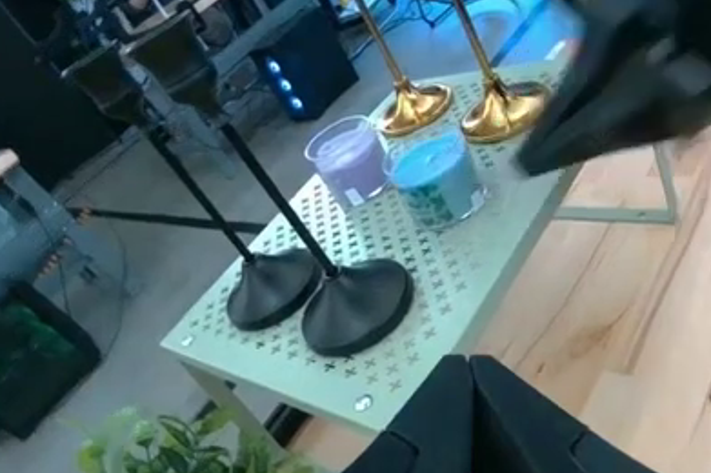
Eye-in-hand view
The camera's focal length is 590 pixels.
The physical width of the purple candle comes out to 4.7 cm.
